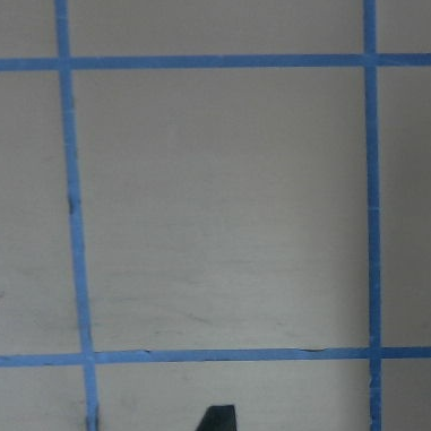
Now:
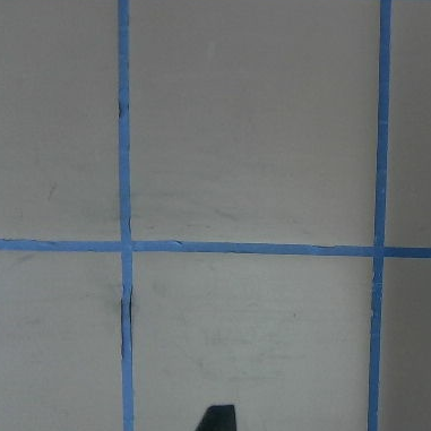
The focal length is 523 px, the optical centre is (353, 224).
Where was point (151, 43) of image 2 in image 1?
[102, 129]
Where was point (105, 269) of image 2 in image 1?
[66, 385]
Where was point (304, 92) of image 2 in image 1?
[282, 178]
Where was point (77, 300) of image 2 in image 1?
[36, 420]
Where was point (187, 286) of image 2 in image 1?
[159, 400]
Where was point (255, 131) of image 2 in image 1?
[227, 225]
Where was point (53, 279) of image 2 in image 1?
[7, 398]
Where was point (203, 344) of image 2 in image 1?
out of view
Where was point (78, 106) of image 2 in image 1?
[23, 204]
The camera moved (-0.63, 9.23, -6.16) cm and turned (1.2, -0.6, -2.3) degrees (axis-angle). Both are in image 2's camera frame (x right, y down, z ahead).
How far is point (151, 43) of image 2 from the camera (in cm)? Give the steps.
Same point in image 1: (102, 129)
Lens distortion: small
With the camera's turn undone = (102, 129) rotated by (-1.2, 0.6, 2.3) degrees = (113, 131)
Disparity in y = 131 - 43 = 88 px
Pixels from centre = 131 - 224 = -93 px
Depth = (focal length · move down - pixels from centre · move ahead) / disparity = (523 · 9.23 - (-93) · (-6.16)) / 88 = (4827.29 - 572.88) / 88 = 4254.41 / 88 = 48.3 cm
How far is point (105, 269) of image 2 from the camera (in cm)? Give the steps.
Same point in image 1: (66, 385)
Lens distortion: small
With the camera's turn undone = (66, 385) rotated by (-1.2, 0.6, 2.3) degrees = (65, 385)
Disparity in y = 385 - 269 = 116 px
Pixels from centre = 385 - 224 = 161 px
Depth = (focal length · move down - pixels from centre · move ahead) / disparity = (523 · 9.23 - 161 · (-6.16)) / 116 = (4827.29 - (-991.76)) / 116 = 5819.05 / 116 = 50.2 cm
